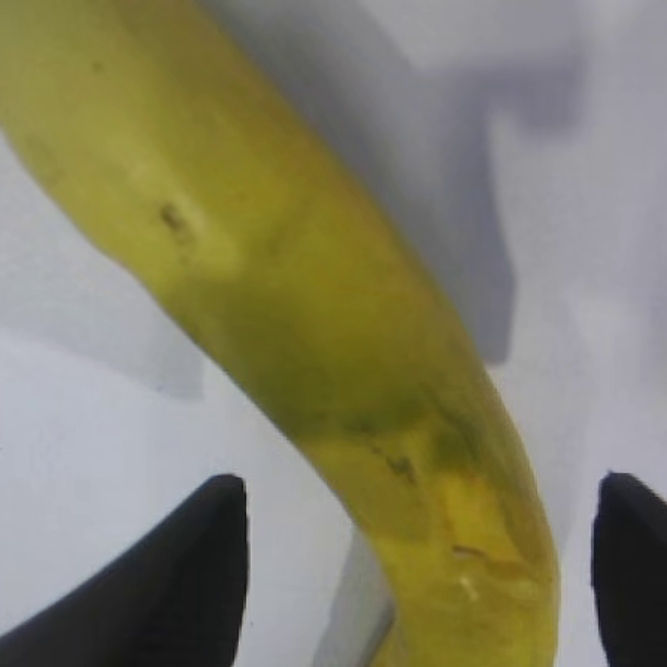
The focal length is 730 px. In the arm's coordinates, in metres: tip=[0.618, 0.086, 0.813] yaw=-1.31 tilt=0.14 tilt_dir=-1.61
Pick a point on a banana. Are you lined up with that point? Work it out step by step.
Banana: at (132, 108)
Going straight down, the gripper lands at: (424, 526)
Error right in the image: about -0.037 m
Error up in the image: about 0.066 m
Image right, in the arm's axes = (cos(yaw), sin(yaw)) = (cos(-1.31), sin(-1.31)) = (0.258, -0.966)
Image up, in the arm's axes = (-sin(yaw), cos(yaw)) = (0.966, 0.258)
Move = error right * image right + error up * image up = -0.037 * (0.258, -0.966) + 0.066 * (0.966, 0.258) = (0.054, 0.053) m
New position = tip + move = (0.618, 0.086) + (0.054, 0.053) = (0.672, 0.139) m
Length of the move = sqrt(0.054^2 + 0.053^2) = 0.076 m
Lined up (within 0.02 m)? 0.076 >= 0.02, so no
